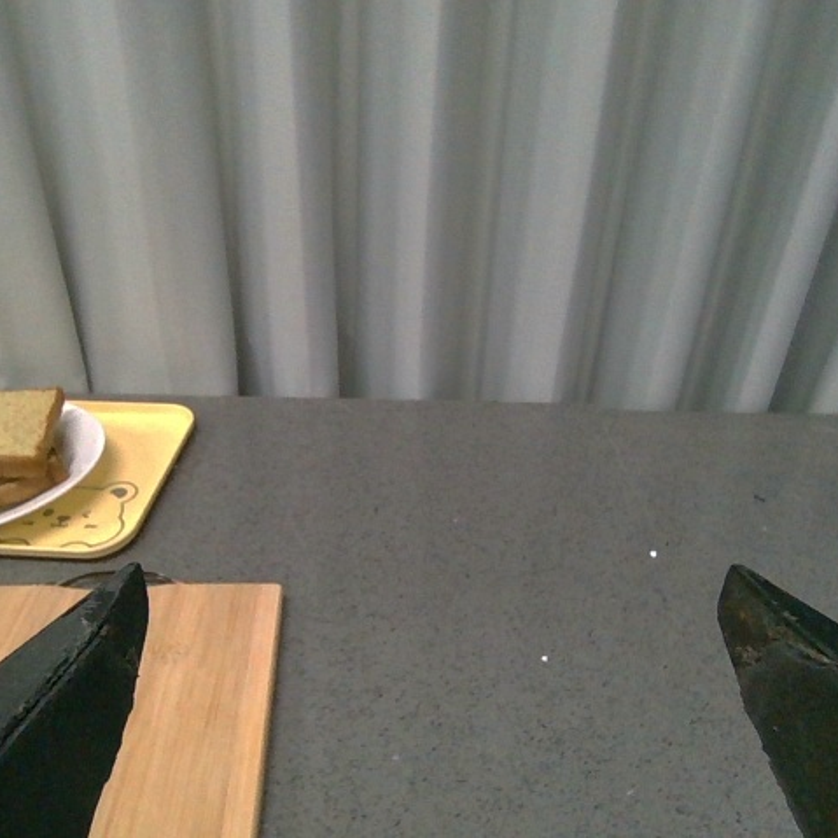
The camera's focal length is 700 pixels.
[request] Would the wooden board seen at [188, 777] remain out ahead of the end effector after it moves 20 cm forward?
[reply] No
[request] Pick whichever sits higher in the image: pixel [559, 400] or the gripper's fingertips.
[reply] In the image, pixel [559, 400] appears higher than the gripper's fingertips.
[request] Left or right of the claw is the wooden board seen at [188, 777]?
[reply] Left, that's it.
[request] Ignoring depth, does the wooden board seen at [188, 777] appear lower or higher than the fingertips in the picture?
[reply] In the picture, the wooden board seen at [188, 777] appears lower than the fingertips.
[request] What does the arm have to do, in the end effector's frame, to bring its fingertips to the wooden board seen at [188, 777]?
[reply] Move the gripper 9.6 cm left, 26.0 cm down and 13.9 cm forward.
